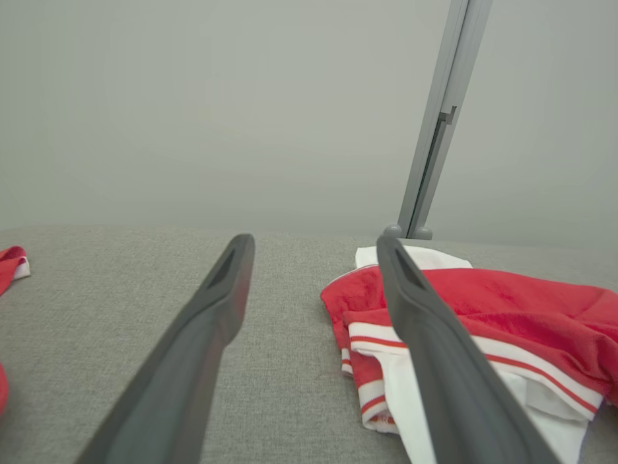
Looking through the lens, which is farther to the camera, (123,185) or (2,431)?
(123,185)

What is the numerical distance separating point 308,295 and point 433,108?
1.588 feet

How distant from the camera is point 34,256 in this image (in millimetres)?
326

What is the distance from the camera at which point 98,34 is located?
53.5cm

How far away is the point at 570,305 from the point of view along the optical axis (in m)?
0.231

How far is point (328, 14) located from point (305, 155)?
24.5cm

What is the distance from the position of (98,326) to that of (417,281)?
25.1cm

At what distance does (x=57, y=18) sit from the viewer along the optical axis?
20.54 inches

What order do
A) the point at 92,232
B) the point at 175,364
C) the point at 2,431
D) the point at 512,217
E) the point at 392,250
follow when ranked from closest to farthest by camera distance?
the point at 175,364
the point at 392,250
the point at 2,431
the point at 92,232
the point at 512,217

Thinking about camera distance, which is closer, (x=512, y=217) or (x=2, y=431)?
(x=2, y=431)

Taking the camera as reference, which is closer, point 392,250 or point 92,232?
point 392,250

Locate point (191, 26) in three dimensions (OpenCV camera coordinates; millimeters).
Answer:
(-197, -343, 530)

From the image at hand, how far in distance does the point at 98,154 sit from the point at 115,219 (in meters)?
0.142

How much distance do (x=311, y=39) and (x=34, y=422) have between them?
586mm

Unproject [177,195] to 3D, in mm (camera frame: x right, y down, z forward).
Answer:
(-273, -75, 679)

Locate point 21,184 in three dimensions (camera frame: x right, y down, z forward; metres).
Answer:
(-0.592, -0.098, 0.665)

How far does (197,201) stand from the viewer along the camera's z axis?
2.247 ft

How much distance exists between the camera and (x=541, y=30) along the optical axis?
52.2 cm

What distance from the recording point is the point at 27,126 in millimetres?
607

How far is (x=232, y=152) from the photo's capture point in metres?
0.634

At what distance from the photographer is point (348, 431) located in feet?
0.614

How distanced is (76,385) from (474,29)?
70.3cm

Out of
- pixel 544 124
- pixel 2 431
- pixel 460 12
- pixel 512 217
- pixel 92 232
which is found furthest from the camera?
pixel 512 217
